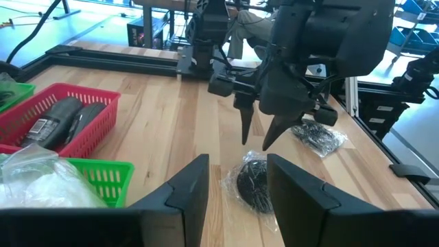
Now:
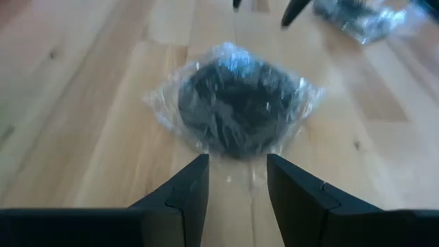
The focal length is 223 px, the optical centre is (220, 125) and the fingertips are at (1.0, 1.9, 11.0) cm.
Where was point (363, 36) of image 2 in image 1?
[321, 151]
